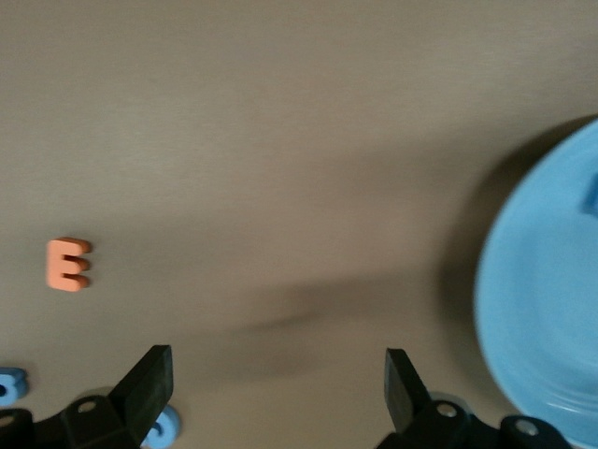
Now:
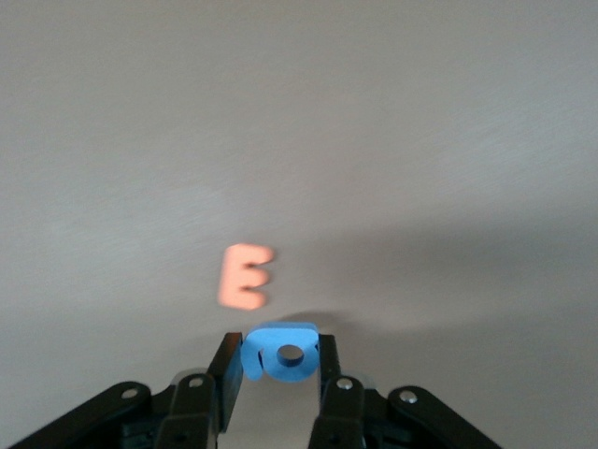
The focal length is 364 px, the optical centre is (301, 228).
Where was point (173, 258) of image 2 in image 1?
[6, 248]
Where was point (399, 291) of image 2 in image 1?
[192, 278]
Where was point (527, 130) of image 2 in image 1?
[299, 141]
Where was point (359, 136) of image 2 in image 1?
[150, 145]
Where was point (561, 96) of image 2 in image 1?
[330, 110]
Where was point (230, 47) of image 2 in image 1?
[25, 55]
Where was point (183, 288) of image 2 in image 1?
[19, 272]
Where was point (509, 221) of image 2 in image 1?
[282, 222]
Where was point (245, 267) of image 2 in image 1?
[64, 257]
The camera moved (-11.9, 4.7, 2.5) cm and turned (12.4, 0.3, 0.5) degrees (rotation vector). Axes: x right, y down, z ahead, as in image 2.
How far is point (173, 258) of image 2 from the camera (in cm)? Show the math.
Match in image 1: (6, 248)
Lens distortion: small
Without the rotation = (6, 248) rotated by (-12.4, -0.3, -0.5) degrees = (-8, 332)
Disparity in x = -8 - 173 = -181 px
Pixels from centre = -8 - 301 = -309 px
Depth = (focal length * move right - pixels from centre * move ahead) / disparity = (364 * (-11.9) - (-309) * 2.5) / (-181) = (-4331.6 - (-772.5)) / (-181) = -3559.1 / (-181) = 19.7 cm
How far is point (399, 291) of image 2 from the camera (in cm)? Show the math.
Match in image 1: (192, 278)
Lens distortion: small
Without the rotation = (192, 278) rotated by (-12.4, -0.3, -0.5) degrees = (185, 363)
Disparity in x = 185 - 399 = -214 px
Pixels from centre = 185 - 301 = -116 px
Depth = (focal length * move right - pixels from centre * move ahead) / disparity = (364 * (-11.9) - (-116) * 2.5) / (-214) = (-4331.6 - (-290)) / (-214) = -4041.6 / (-214) = 18.9 cm
